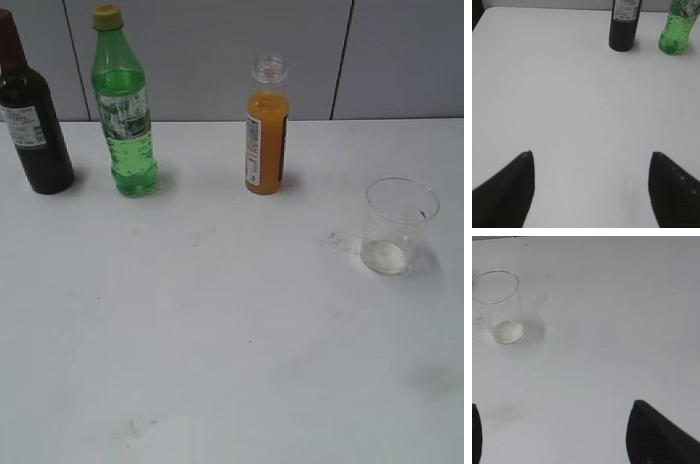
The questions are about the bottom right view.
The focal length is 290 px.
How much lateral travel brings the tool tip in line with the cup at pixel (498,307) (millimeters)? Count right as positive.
-71
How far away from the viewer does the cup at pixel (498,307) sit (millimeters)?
385
